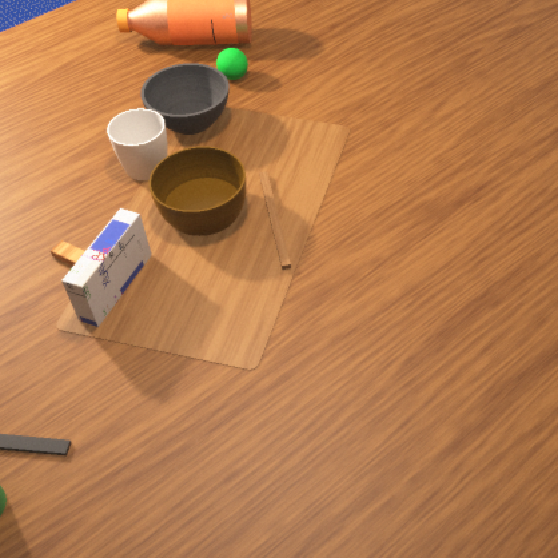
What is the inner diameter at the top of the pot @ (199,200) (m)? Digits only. 0.097
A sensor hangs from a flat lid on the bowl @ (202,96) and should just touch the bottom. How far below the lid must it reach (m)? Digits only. 0.040
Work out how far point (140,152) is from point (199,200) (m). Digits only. 0.082
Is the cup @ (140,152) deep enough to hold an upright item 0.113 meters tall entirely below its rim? no
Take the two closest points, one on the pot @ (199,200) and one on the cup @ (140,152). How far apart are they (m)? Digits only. 0.022
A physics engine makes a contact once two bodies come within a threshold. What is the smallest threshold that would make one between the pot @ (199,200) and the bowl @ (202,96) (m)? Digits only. 0.052
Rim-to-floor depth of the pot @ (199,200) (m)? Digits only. 0.039
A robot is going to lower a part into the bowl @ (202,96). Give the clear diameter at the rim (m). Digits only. 0.095
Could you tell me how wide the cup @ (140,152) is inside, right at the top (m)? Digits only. 0.059
